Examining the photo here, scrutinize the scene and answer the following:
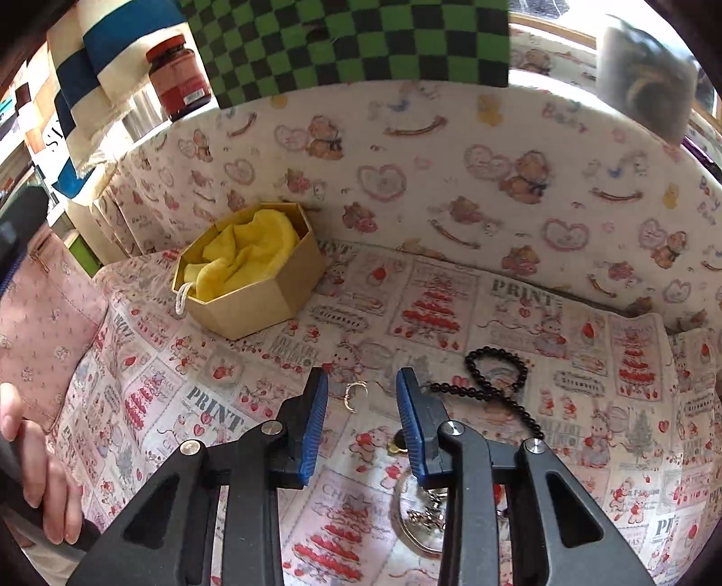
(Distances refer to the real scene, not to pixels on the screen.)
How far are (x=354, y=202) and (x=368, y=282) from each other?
6.3 centimetres

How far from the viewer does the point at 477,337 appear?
6.71 inches

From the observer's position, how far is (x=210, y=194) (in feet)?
0.824

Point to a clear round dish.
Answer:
(418, 519)

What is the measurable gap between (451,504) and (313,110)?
0.666ft

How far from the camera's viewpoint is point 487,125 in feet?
0.377

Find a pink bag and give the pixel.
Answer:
(50, 325)

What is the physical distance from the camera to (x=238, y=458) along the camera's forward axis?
0.202ft

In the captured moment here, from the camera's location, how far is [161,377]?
0.572 ft

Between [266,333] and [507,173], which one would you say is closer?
[507,173]

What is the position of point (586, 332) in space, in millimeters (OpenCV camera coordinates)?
(169, 21, 157)

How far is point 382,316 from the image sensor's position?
0.190 m

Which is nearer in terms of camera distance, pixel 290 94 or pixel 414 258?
pixel 290 94

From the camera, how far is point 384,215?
203 millimetres

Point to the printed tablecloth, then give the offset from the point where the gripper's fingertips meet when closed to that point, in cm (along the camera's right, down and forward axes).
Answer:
(451, 311), offset (6.2, -3.1, 5.6)

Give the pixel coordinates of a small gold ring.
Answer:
(353, 396)

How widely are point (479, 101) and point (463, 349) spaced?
14.7 centimetres

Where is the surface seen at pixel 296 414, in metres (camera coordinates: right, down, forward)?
(-0.021, 0.036, 0.085)

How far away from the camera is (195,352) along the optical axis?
0.191 m

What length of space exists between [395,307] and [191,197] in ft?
0.891
